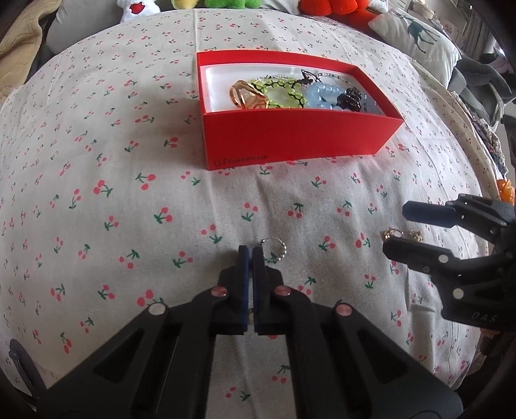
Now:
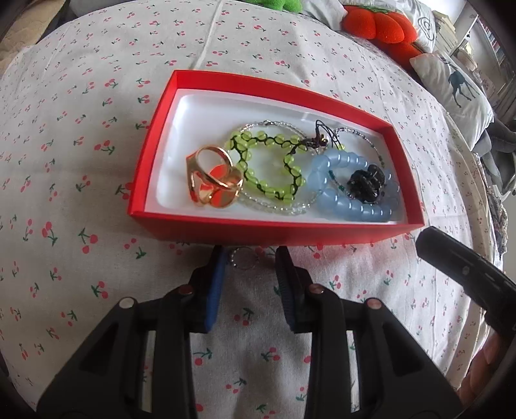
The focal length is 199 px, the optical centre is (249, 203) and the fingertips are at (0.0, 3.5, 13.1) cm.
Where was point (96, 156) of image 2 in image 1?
[139, 126]
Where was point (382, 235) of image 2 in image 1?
[378, 143]
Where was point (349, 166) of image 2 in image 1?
[333, 93]
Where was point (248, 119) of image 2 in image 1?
[255, 77]
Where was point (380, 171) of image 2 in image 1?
[356, 91]
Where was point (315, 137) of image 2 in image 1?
[304, 78]
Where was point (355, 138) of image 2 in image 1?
[332, 79]
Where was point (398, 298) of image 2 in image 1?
[412, 193]
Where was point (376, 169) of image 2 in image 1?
[352, 90]
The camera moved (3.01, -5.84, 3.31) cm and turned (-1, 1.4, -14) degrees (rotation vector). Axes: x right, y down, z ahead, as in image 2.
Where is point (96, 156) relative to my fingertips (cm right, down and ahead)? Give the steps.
Same point in image 1: (139, 126)
Lens distortion: too large to triangulate
Estimated depth ~ 11.2 cm
Right of the camera ~ -11.3 cm
Down from the camera ~ -3.5 cm
Offset = (right, down, depth) - fingertips = (-11.3, -3.5, 11.2) - (0.0, 3.5, 13.1) = (-11.3, -7.0, -1.9) cm
Is that point where the fingertips would close? no
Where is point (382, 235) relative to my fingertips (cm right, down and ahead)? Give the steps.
Same point in image 1: (378, 143)
Lens distortion: too large to triangulate
Estimated depth ~ 11.5 cm
Right of the camera ~ 9.3 cm
Down from the camera ~ 2.3 cm
Offset = (right, down, depth) - fingertips = (9.3, 2.3, 11.5) - (0.0, 3.5, 13.1) = (9.3, -1.2, -1.6) cm
Is that point where the fingertips would close? no
